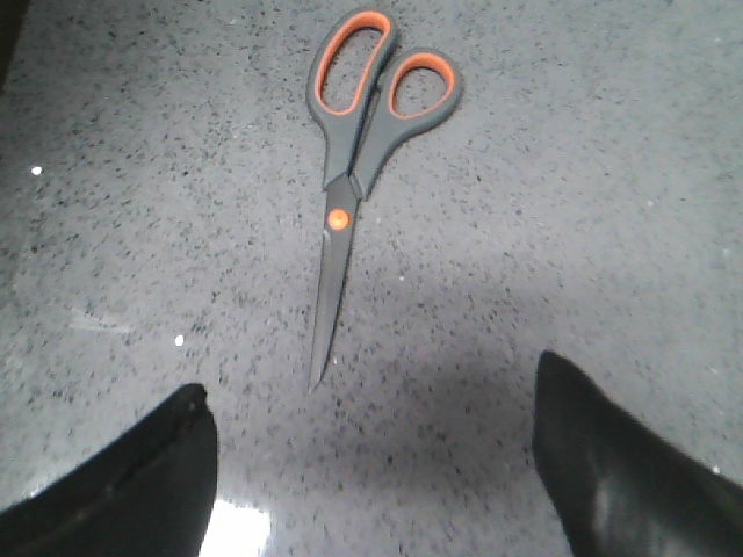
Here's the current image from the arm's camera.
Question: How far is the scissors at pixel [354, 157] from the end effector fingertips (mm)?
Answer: 194 mm

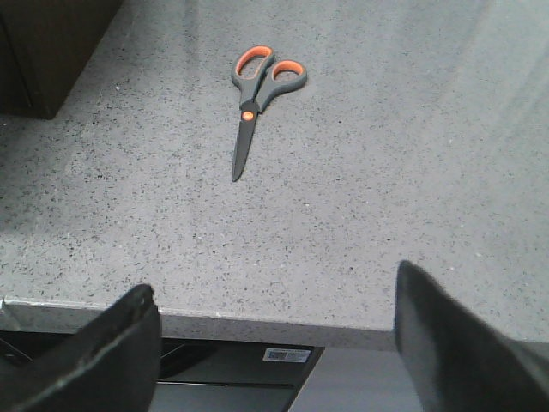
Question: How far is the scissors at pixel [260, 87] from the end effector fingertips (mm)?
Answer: 357 mm

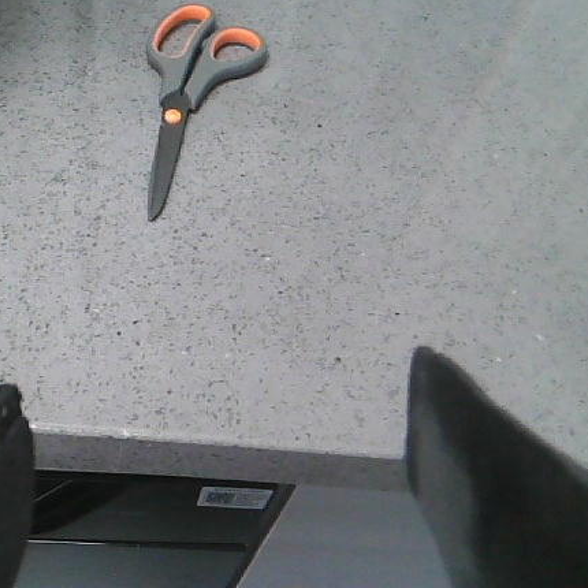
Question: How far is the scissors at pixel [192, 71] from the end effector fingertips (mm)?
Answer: 357 mm

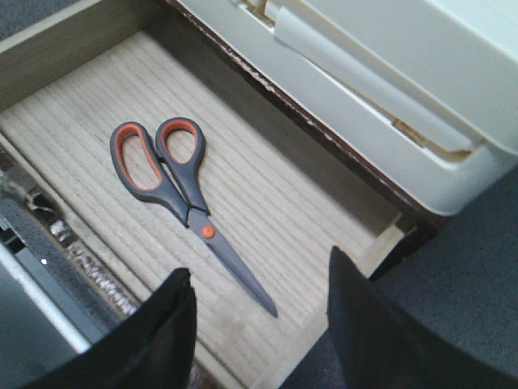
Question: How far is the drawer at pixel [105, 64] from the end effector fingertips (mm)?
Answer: 324 mm

